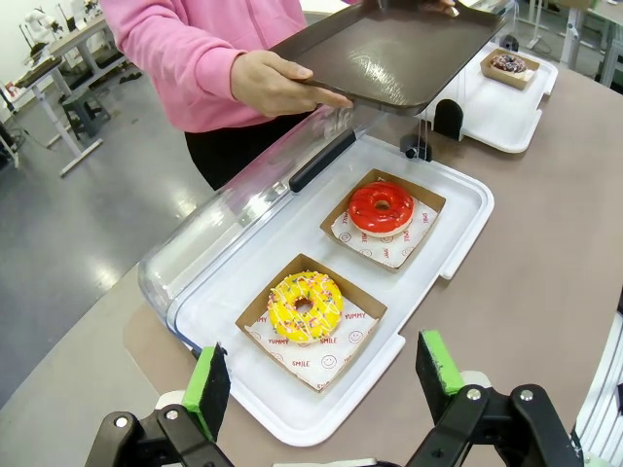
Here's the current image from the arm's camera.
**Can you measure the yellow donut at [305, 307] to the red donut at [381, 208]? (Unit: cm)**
approximately 18 cm

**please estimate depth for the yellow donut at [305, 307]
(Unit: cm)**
approximately 43 cm

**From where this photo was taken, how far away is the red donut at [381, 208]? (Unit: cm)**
approximately 50 cm

